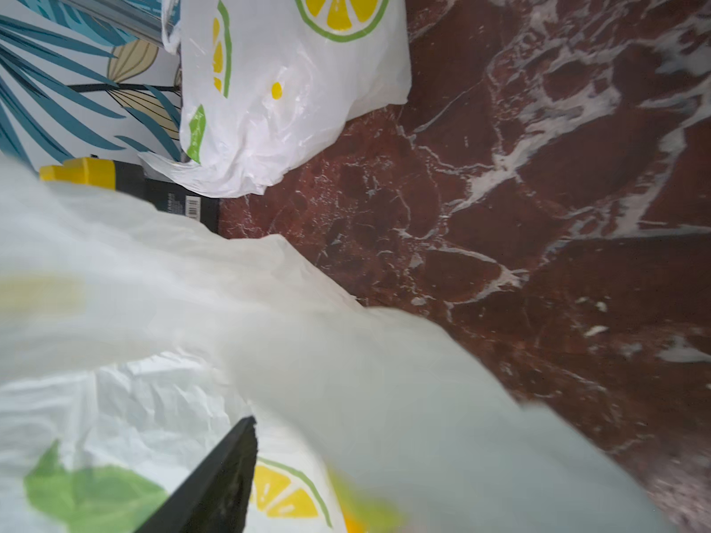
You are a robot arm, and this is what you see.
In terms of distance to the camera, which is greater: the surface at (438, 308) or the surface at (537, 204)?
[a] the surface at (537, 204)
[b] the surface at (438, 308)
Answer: [b]
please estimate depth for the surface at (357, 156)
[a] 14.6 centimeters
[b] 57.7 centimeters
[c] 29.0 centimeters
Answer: [c]
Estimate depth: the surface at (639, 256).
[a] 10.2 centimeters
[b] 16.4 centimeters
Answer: [b]
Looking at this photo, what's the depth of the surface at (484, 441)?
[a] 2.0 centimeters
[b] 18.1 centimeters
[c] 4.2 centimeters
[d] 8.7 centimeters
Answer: [d]
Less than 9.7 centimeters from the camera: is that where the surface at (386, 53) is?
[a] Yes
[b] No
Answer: [b]
